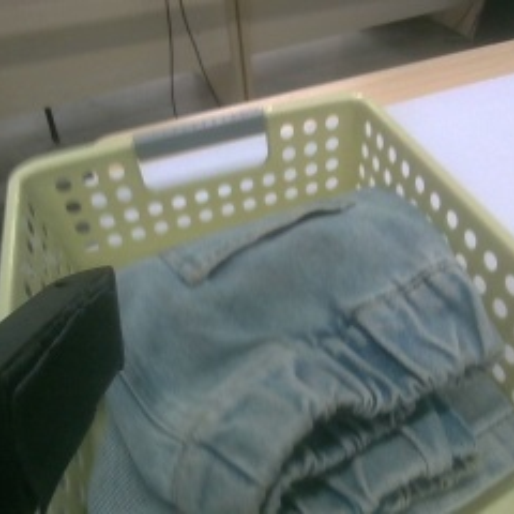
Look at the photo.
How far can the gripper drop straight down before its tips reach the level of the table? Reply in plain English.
The tips are 13.8 cm up.
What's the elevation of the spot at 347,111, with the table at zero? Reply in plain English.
Its height is 7.4 cm.
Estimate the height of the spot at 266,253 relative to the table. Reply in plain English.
It's 6.6 cm up.
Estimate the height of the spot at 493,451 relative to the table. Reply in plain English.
Its height is 2.5 cm.
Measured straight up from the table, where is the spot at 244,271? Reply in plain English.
It's 6.3 cm up.
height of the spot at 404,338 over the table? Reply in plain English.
It's 6.5 cm up.
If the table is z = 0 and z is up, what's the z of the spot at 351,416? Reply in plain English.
Its height is 6.1 cm.
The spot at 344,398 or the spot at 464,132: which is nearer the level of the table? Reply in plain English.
It's the spot at 464,132.
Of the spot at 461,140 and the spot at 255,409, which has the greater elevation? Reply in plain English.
The spot at 255,409 is higher.
